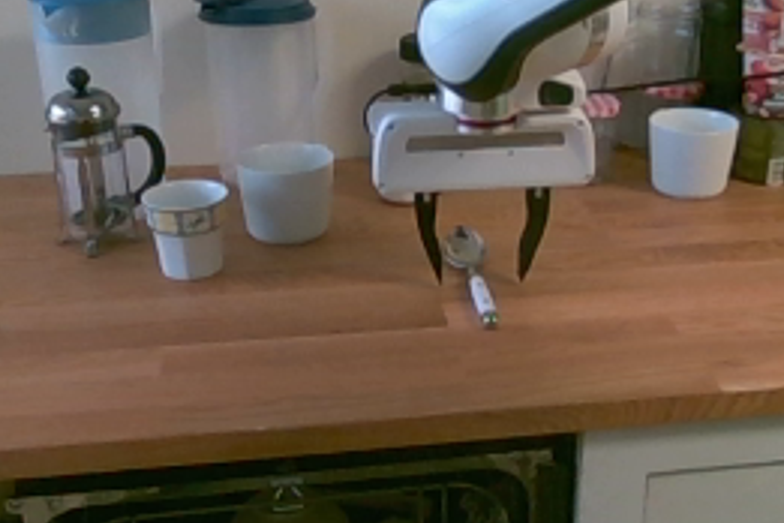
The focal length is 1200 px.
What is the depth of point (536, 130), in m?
1.059
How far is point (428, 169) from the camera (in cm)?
106.7
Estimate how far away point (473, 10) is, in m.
0.854
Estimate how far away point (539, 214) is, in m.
1.103
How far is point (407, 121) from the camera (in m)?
1.044
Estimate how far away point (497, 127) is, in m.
1.040
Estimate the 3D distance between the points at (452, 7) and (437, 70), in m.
0.050
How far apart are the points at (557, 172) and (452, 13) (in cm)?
25.1
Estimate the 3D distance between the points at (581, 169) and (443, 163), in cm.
12.4
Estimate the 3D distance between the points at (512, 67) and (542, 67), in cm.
4.4
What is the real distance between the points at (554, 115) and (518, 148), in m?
0.045
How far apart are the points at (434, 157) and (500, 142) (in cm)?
6.0
